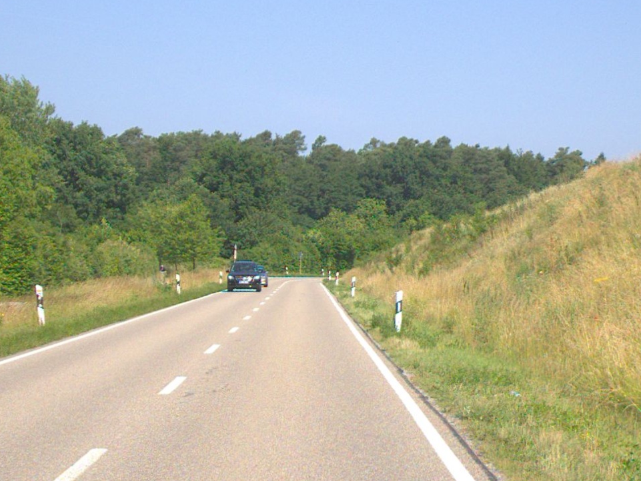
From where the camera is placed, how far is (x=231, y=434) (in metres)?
20.3

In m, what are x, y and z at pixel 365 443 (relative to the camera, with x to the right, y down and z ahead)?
(0.38, 1.71, 19.29)

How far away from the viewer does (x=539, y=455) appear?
699 inches

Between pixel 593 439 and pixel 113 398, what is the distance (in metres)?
7.73

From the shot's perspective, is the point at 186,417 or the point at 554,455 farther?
the point at 186,417

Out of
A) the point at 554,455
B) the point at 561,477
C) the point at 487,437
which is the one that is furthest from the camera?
the point at 487,437

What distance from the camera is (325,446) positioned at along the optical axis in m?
18.9

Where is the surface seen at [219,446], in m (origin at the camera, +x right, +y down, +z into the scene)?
(-0.84, 1.69, 18.84)

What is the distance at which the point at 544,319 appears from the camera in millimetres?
39971

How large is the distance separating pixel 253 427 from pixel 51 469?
4850 mm

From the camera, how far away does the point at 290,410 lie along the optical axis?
23475 millimetres

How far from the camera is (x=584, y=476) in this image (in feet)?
51.9

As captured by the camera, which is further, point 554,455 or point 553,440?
point 553,440

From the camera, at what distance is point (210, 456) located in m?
17.9

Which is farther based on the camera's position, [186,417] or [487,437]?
[186,417]

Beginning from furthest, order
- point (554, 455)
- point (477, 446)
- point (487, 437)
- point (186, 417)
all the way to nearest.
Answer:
point (186, 417) > point (487, 437) > point (477, 446) > point (554, 455)

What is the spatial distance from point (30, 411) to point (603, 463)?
26.3 ft

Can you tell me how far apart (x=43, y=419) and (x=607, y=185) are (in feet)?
162

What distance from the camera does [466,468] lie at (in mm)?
16780

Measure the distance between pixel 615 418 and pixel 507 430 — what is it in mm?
2668

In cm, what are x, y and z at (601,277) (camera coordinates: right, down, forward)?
(541, 70, 4396)

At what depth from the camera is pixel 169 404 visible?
80.2 feet

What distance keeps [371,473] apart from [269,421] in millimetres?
5480
